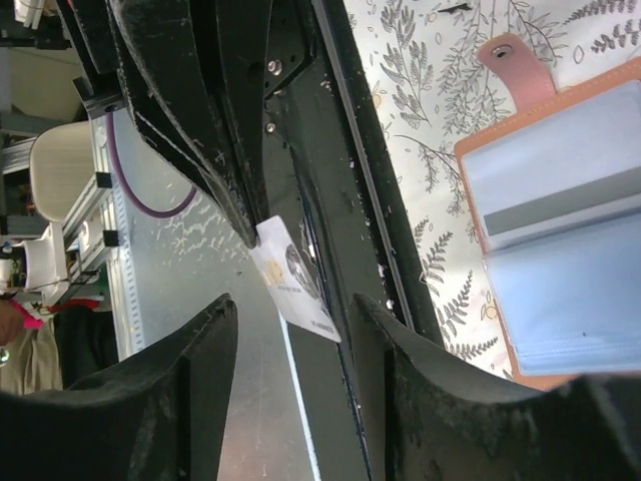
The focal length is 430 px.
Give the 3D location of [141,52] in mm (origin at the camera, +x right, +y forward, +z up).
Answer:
(-55, 130, 58)

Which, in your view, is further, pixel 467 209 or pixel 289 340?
pixel 289 340

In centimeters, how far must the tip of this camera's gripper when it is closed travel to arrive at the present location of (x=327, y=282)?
22.1

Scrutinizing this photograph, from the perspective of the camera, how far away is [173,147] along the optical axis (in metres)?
0.189

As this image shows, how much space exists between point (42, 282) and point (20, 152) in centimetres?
143.6

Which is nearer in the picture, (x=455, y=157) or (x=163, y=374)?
(x=163, y=374)

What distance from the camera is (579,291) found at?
0.229 metres

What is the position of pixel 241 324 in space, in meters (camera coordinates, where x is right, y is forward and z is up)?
(-0.085, 0.457, -0.089)

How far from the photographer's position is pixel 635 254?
0.213 metres

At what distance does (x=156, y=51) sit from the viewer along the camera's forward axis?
0.433ft

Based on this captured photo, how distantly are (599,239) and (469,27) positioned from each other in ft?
0.503

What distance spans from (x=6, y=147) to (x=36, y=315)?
4.437ft

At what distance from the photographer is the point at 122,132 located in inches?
27.55

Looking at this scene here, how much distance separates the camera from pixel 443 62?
293 millimetres

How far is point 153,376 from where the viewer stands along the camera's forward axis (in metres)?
0.074

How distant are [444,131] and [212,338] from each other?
9.53 inches

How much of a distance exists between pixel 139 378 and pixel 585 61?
0.868 feet

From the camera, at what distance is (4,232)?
5.828 feet

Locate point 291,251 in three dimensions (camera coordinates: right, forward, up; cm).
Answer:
(-1.1, 16.5, -0.4)

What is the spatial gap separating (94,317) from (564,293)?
1.074 m

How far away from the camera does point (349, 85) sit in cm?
35.4

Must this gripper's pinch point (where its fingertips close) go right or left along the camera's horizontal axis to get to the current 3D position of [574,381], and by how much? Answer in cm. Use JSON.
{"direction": "right", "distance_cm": 2.9}

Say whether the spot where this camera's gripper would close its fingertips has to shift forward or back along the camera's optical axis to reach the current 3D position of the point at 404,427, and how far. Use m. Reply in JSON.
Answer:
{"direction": "back", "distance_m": 0.078}

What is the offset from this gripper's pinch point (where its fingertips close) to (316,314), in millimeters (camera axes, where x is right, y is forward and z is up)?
(8, 19, -8)

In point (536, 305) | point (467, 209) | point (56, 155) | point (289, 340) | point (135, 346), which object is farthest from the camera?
point (56, 155)

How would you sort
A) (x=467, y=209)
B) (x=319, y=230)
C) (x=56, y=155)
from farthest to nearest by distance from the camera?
(x=56, y=155)
(x=319, y=230)
(x=467, y=209)

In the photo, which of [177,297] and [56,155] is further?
[56,155]
